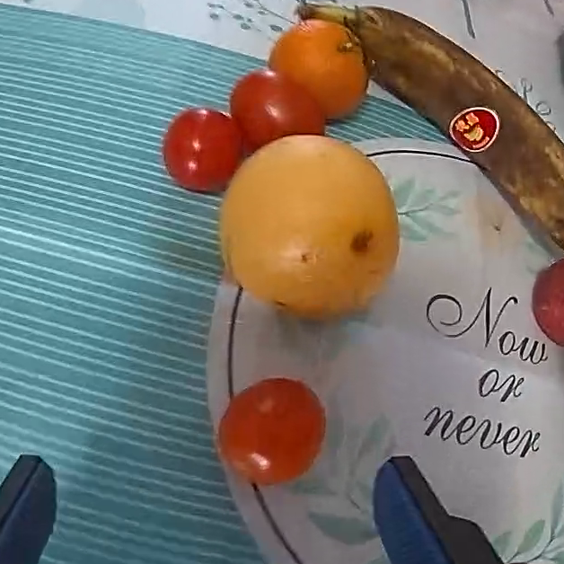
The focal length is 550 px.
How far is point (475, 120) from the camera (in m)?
0.198
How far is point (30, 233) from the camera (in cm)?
17.3
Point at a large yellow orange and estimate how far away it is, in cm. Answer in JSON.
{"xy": [308, 224], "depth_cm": 13.8}
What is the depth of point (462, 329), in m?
0.187
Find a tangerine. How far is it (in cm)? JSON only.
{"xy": [320, 69], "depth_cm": 18.5}
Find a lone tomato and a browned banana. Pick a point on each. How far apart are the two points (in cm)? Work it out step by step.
Lone tomato: pixel (271, 431), depth ≈ 14.0 cm
Browned banana: pixel (490, 136), depth ≈ 19.6 cm
Difference across the image ≈ 14.4 cm
Depth difference = 19.6 − 14.0 = 5.6 cm
Total distance = √(difference across the image² + depth difference²) = √(14.4² + 5.6²) = 15.5 cm
